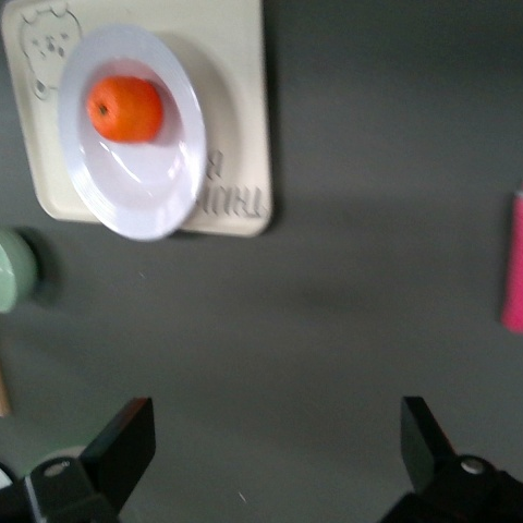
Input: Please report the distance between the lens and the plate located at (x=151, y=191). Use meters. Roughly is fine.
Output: 0.49 meters
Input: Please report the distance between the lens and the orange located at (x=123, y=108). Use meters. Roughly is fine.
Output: 0.42 meters
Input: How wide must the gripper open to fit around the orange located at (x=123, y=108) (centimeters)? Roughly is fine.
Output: 8 centimeters
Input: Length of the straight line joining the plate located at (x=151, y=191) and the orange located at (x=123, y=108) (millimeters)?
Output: 103 millimeters
